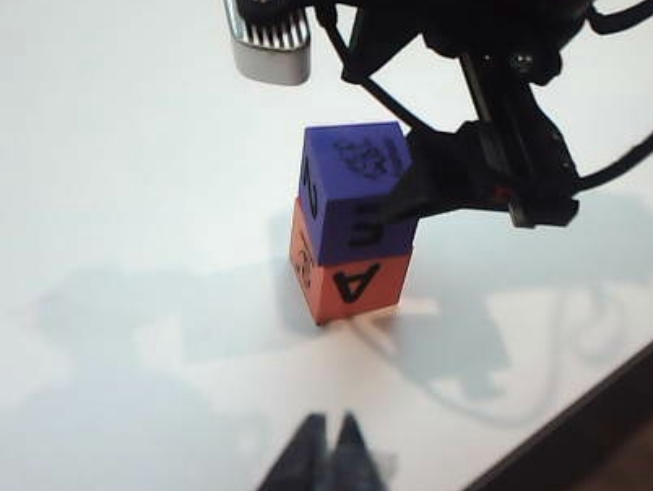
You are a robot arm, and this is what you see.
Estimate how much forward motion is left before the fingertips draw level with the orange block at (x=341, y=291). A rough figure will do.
About 243 mm, forward only.
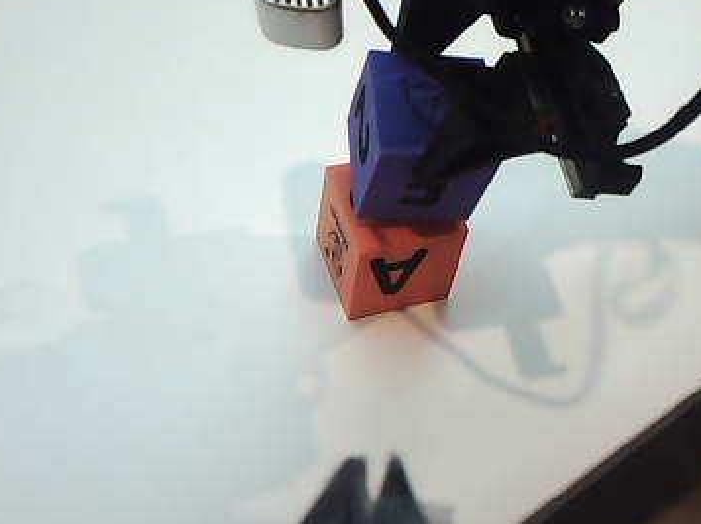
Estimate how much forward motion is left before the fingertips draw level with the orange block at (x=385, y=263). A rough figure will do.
About 245 mm, forward only.
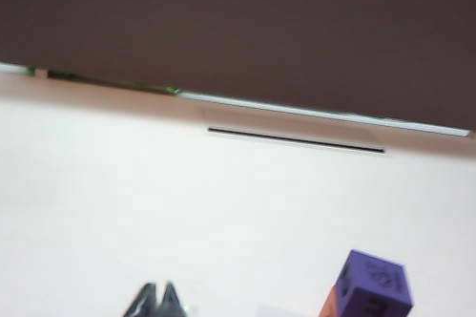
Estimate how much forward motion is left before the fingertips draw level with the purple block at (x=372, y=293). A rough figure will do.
About 196 mm, forward only.
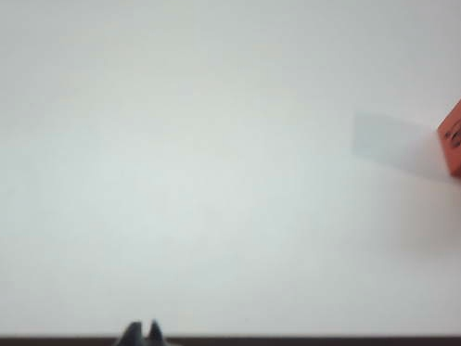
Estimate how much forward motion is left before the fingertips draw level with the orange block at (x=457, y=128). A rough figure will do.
About 216 mm, forward only.
